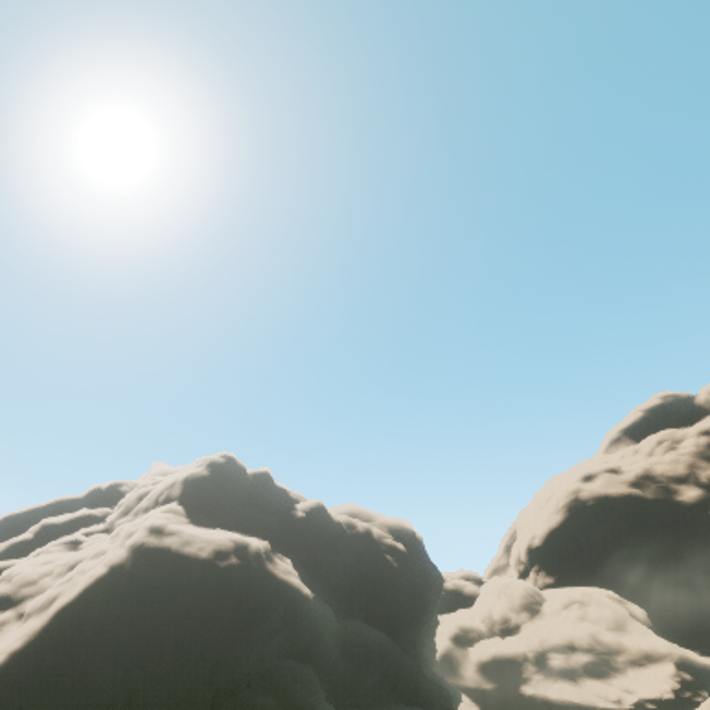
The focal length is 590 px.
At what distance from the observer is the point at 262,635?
37.4 metres

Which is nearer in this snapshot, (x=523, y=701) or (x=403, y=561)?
(x=403, y=561)

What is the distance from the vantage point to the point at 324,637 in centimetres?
4296

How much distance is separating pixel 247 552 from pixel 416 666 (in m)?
22.0

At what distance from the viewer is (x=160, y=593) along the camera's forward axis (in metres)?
36.6

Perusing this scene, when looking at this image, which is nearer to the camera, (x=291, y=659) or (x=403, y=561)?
(x=291, y=659)

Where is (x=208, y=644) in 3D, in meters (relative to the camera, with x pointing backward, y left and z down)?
(-34.26, 9.03, 18.35)

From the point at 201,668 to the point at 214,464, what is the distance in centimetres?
2314

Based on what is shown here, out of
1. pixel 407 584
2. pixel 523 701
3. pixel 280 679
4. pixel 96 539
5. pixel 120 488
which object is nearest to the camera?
pixel 280 679

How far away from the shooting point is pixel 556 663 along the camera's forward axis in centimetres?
7158

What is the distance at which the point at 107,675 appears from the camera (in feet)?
108

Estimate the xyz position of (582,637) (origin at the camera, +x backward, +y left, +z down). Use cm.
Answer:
(-7250, -2918, 3766)

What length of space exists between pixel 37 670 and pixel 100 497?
30380mm

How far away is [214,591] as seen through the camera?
3728cm

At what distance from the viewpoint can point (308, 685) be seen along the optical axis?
36.0 m

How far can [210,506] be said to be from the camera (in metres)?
50.6

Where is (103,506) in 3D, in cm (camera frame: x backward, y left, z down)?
(-5920, 2607, 1674)

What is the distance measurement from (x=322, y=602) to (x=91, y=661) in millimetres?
19718

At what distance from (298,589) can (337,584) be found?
50.2 feet

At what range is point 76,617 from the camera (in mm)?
34288

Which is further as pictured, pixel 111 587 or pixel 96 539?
pixel 96 539

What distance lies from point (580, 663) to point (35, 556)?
63.2m

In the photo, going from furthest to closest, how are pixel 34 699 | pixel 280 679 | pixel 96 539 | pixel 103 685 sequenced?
pixel 96 539 → pixel 280 679 → pixel 103 685 → pixel 34 699
